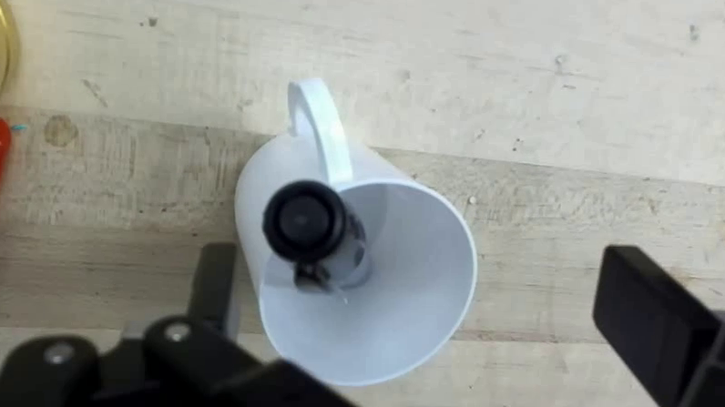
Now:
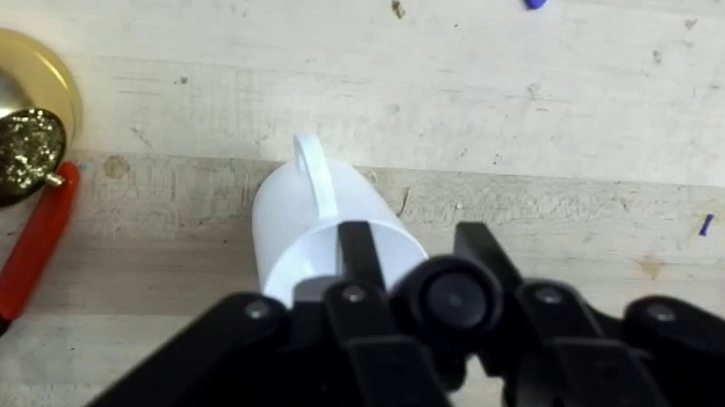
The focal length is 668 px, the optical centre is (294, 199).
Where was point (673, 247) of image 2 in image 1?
[701, 258]
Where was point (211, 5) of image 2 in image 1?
out of view
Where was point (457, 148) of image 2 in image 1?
[474, 129]
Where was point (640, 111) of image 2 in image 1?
[674, 96]
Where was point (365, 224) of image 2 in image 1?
moved
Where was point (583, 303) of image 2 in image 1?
on the gripper
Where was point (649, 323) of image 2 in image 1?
on the gripper
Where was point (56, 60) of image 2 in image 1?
out of view
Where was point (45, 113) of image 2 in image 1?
out of view
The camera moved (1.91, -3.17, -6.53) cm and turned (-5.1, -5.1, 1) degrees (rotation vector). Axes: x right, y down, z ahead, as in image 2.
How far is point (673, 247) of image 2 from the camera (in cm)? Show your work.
In image 1: (701, 258)
Lens distortion: small
Corrected for the turn = (701, 258) rotated by (5.1, 5.1, -1) degrees = (786, 192)
Shift in x = 786 - 673 = 113 px
Pixels from centre = 786 - 294 = 492 px
Depth = (focal length * move right - pixels from centre * move ahead) / shift = (668 * 1.91 - 492 * (-6.53)) / 113 = (1275.88 - (-3212.76)) / 113 = 4488.64 / 113 = 39.7 cm
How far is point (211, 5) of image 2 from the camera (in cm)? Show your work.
In image 1: out of view, so can't triangulate
Estimated depth: about 29.9 cm
